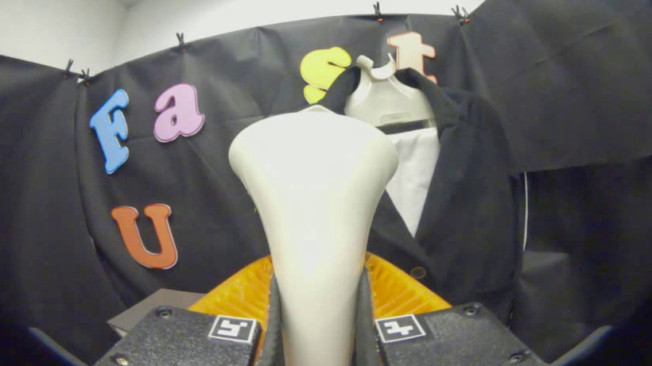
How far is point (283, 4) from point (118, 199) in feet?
3.747

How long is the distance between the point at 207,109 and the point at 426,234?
79.3 centimetres

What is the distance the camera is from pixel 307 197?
12.1 centimetres

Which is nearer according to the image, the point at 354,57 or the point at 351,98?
the point at 351,98

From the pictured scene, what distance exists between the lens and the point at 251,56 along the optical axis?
775 millimetres

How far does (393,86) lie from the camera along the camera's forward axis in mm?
373

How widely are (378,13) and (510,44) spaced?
21.79 inches

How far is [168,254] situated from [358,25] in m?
1.235

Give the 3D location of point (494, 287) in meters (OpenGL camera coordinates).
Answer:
(0.272, -0.209, -0.316)

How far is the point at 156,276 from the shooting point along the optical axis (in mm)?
783

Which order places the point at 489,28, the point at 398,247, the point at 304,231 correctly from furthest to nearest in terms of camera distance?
the point at 489,28 > the point at 398,247 > the point at 304,231

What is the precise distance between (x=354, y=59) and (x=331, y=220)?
0.868 meters

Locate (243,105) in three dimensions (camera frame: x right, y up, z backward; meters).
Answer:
(-0.277, 0.292, -0.788)

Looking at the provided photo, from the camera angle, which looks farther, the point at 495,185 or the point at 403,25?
the point at 403,25

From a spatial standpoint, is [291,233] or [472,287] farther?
[472,287]

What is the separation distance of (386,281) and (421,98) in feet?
1.144

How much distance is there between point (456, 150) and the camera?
0.329 m

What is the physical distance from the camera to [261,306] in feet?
0.305

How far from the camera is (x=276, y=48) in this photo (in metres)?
0.783

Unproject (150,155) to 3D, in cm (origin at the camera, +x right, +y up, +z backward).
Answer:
(-63.6, 9.1, -76.7)

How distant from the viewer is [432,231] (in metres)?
0.326

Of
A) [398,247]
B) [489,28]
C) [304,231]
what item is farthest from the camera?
[489,28]

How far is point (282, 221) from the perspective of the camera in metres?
0.120
